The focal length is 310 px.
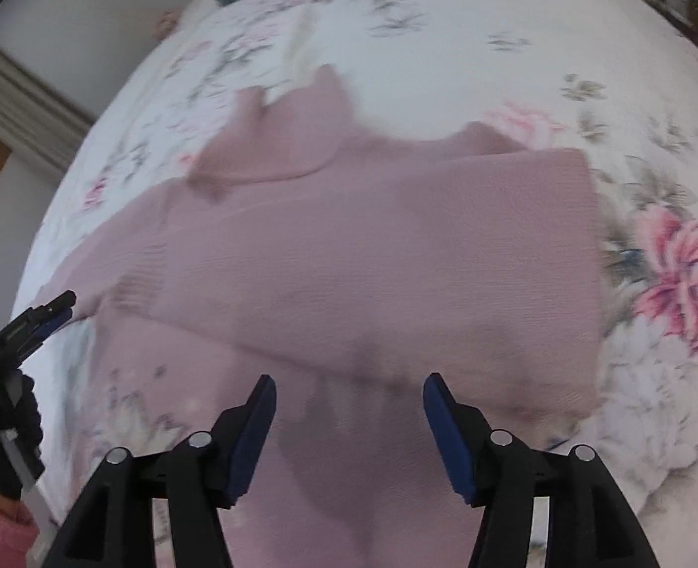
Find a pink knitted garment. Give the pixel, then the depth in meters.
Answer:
(374,260), 0.191 meters

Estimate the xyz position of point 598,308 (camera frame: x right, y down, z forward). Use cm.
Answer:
(13.6, 1.1, 12.4)

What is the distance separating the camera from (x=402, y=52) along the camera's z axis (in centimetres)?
26.8

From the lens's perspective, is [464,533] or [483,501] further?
[464,533]

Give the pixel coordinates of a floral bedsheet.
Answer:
(498, 52)

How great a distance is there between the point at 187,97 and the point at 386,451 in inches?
23.26

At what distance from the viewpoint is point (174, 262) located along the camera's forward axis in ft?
0.877

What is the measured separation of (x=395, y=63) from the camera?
0.866 feet

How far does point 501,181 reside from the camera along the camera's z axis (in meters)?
0.161

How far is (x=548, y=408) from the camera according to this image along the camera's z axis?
11.8 cm

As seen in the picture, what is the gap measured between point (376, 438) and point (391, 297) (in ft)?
0.266

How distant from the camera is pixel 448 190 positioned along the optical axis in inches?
7.08

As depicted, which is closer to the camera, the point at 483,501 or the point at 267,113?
the point at 483,501

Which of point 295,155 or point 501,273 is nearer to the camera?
point 501,273

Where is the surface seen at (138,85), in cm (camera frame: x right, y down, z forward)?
(-59.7, -58.2, 57.4)

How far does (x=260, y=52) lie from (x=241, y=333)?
0.464 metres

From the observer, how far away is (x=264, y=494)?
0.155 metres

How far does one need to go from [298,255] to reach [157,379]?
17.0 centimetres

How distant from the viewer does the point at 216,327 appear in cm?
22.0
